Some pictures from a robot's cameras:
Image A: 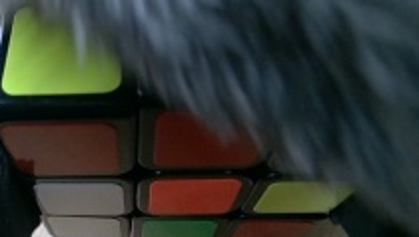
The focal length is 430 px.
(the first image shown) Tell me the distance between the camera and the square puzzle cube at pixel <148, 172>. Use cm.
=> About 7.3cm from the camera.
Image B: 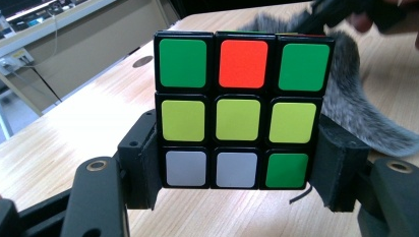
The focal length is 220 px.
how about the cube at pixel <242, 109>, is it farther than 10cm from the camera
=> No
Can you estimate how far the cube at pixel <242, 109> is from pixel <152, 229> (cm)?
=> The distance is about 14.5cm.
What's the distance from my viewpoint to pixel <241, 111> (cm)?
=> Somewhere near 8.3cm.
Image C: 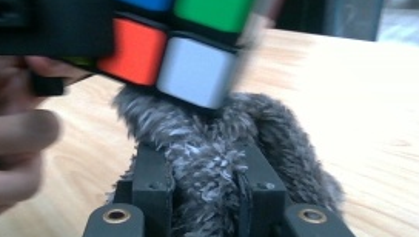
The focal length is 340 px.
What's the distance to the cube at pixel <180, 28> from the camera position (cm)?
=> Around 8.2cm.
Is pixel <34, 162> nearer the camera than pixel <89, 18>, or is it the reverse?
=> That would be pixel <89, 18>.
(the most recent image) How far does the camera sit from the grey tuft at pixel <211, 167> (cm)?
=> Maybe 8.6cm.
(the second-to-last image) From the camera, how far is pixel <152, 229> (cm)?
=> 17.7cm from the camera.
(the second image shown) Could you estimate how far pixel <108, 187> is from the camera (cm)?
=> Its depth is about 6.1cm.
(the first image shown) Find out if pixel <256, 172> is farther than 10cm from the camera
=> No
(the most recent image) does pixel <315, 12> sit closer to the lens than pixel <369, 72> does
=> No
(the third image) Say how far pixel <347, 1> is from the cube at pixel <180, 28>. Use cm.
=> roughly 193.3cm
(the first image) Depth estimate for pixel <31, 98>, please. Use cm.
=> Around 5.7cm.
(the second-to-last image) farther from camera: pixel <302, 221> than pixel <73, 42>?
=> No
